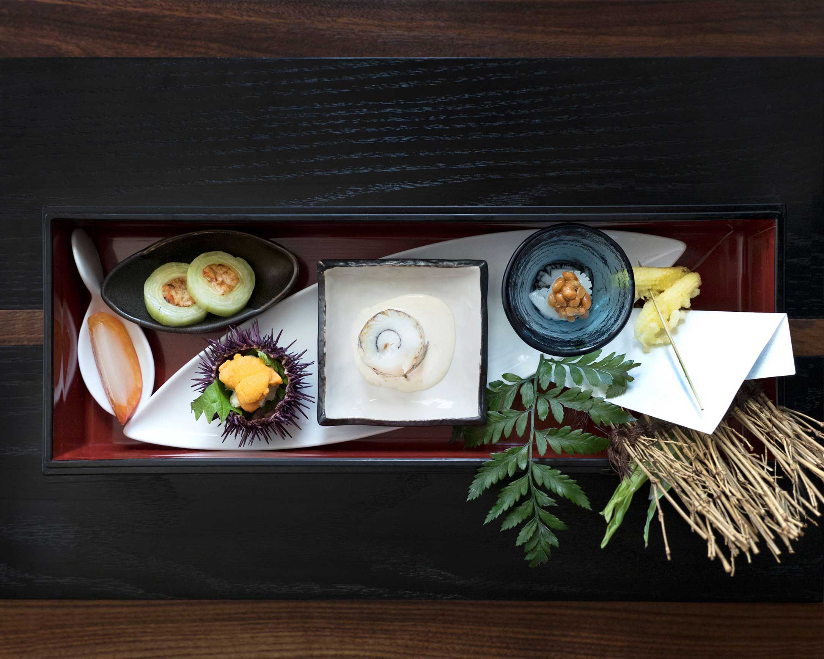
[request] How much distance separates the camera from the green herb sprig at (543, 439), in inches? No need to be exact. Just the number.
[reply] 13
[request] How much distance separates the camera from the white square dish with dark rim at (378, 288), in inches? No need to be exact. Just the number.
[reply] 14
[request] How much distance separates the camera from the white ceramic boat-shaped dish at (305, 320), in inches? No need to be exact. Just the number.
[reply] 14
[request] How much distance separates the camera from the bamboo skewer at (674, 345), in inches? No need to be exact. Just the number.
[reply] 13
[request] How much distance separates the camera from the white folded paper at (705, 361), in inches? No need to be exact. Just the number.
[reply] 13
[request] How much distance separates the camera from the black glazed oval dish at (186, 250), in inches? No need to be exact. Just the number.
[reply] 14
